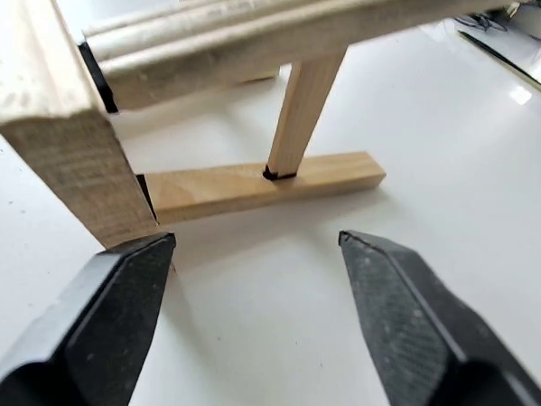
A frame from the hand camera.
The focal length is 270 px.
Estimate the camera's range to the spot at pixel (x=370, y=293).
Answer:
78 mm
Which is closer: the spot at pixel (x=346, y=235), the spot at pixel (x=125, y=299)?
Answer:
The spot at pixel (x=125, y=299)
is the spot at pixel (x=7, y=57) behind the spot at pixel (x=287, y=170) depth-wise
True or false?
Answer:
False
